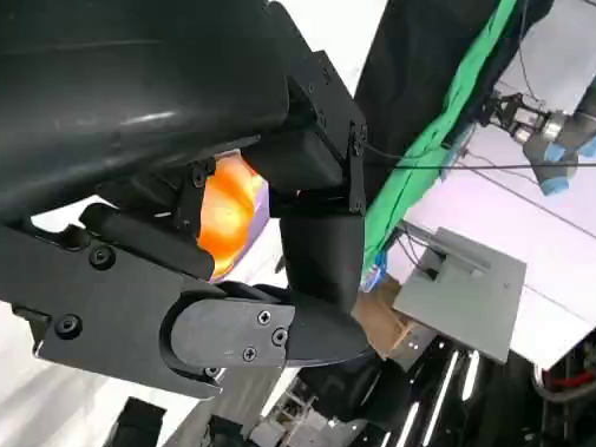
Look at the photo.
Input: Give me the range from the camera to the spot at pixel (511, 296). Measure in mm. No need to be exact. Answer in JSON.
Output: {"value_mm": 1470}
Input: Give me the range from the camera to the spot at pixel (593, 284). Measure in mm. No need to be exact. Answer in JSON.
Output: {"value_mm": 2042}
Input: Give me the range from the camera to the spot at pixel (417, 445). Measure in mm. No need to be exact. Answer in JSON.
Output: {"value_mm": 5278}
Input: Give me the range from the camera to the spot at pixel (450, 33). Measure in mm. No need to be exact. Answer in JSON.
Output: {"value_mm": 759}
